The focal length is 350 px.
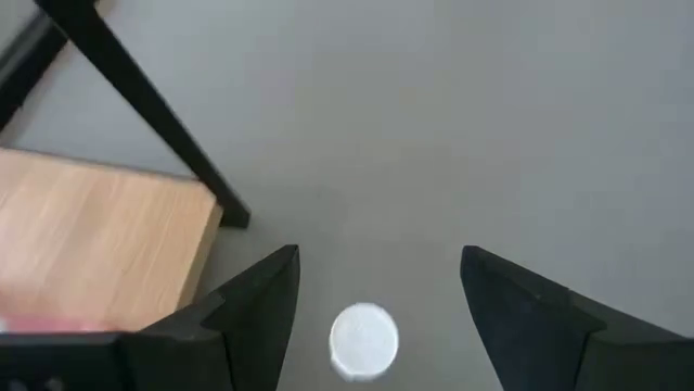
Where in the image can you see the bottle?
(363, 341)

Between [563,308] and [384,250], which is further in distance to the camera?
[384,250]

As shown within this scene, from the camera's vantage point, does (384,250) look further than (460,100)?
No

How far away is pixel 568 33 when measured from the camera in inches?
10.73

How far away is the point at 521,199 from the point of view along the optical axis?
225 mm

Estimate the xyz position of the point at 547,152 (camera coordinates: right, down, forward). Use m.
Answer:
(0.133, -0.031, 0.236)

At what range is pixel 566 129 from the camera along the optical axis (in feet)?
0.794

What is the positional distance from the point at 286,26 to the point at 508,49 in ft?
0.587

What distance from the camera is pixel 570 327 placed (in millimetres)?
60

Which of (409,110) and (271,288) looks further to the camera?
(409,110)

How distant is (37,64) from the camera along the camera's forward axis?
0.897 ft

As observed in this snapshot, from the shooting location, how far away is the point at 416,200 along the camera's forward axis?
0.751ft

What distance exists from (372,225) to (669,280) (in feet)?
0.576

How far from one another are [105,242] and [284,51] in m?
0.190

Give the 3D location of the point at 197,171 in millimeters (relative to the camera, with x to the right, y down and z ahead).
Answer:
(-66, -12, 153)

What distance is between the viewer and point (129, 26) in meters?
0.303

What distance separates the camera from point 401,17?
0.288 metres

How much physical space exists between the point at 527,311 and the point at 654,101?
266mm
